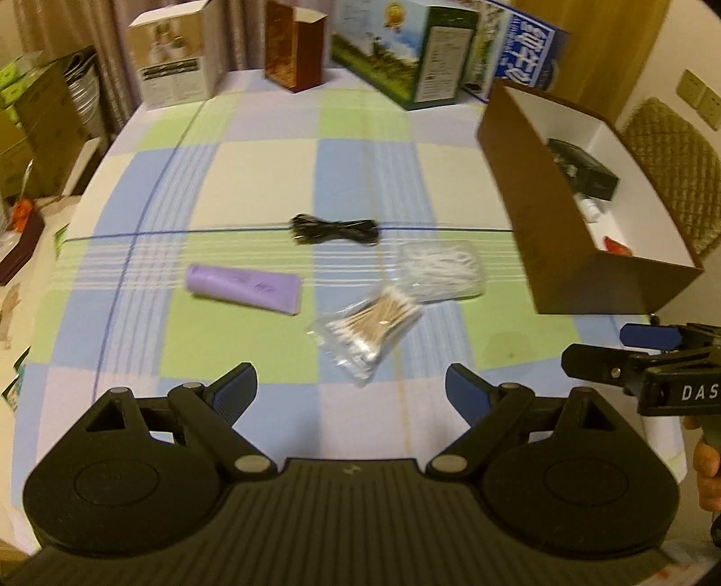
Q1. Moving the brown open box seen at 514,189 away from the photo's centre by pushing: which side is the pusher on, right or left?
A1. left

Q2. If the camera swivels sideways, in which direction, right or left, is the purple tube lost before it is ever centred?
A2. right

